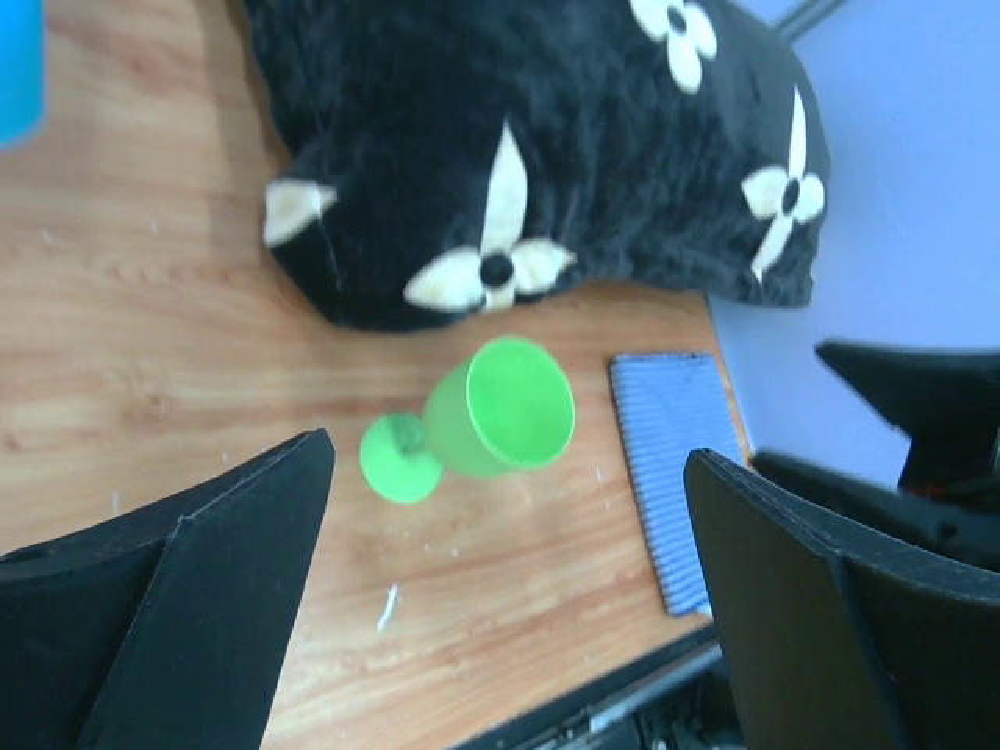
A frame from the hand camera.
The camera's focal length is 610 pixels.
Query: From the wrist camera, does the green cup located at (497, 417) show up left or right of the gripper?
(A) right
(B) left
Result: (B) left
Query: In the approach direction, what's the distance between the fingertips and the green cup located at (497, 417)?
(A) 19 in
(B) 10 in
(C) 7 in
(D) 13 in
Result: (C) 7 in
